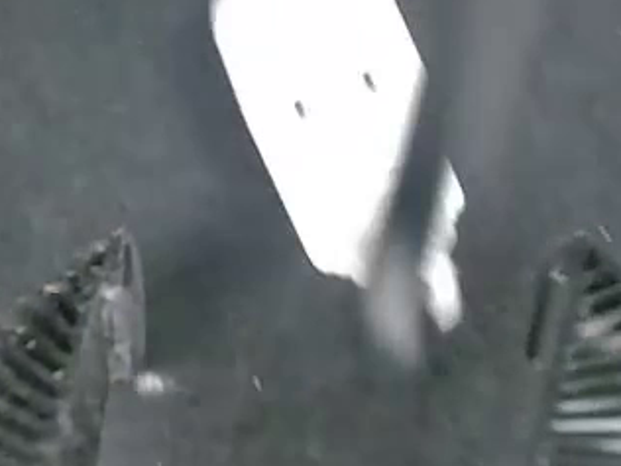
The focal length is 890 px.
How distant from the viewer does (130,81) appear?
0.155 m

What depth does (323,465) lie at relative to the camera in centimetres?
20.6

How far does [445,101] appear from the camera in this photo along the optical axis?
167 mm

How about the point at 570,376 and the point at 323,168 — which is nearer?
the point at 570,376

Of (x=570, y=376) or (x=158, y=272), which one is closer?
(x=570, y=376)

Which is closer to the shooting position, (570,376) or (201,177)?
(570,376)

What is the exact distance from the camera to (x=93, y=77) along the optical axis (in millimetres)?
154

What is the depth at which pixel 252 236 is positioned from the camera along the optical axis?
0.574 ft

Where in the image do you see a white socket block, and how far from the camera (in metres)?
(329, 105), 0.161 metres

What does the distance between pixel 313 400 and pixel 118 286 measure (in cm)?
8.6

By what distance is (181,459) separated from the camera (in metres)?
0.200

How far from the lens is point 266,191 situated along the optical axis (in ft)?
0.560

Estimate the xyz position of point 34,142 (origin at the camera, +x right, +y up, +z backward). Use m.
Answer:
(-0.050, 0.016, -0.158)

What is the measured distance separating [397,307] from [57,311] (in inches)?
3.65

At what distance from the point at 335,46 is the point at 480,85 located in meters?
0.029

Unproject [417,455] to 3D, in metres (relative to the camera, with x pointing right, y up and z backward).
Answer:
(0.023, -0.049, -0.209)

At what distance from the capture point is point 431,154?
172mm
